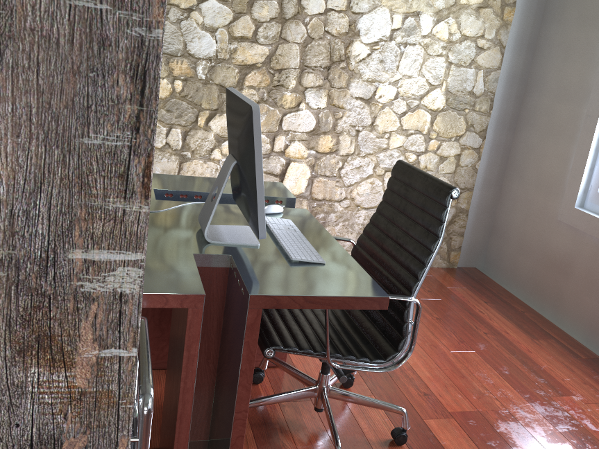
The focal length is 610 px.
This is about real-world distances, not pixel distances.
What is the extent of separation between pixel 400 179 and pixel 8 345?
69.4 inches

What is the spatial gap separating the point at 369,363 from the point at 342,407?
0.56 meters

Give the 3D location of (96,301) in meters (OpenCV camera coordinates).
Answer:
(-0.25, 0.09, 0.76)

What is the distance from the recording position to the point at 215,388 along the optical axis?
208 centimetres

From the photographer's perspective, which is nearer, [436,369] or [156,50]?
[156,50]

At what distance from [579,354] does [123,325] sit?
3.15 meters

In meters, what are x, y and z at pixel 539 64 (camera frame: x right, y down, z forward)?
(1.57, -1.05, 4.00)

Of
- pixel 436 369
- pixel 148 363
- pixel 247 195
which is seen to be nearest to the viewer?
pixel 148 363

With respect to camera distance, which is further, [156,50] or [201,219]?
[201,219]

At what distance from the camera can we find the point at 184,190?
2594 mm

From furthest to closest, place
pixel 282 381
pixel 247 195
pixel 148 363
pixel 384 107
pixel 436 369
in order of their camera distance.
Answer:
pixel 384 107 → pixel 436 369 → pixel 282 381 → pixel 247 195 → pixel 148 363

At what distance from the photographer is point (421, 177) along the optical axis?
2.19 meters

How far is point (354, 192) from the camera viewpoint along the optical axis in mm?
4002

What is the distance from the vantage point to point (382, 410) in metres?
2.56

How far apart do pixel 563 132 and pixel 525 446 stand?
2074 millimetres

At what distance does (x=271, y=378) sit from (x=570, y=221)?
212 centimetres

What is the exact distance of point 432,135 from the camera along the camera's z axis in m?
4.02

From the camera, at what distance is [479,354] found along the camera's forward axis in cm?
317

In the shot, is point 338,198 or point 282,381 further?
point 338,198

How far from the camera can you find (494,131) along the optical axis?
4166mm

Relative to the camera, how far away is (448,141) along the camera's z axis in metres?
4.06

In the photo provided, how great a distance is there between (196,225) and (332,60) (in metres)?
1.89

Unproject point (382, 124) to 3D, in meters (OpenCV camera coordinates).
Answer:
(0.53, -0.64, 3.90)
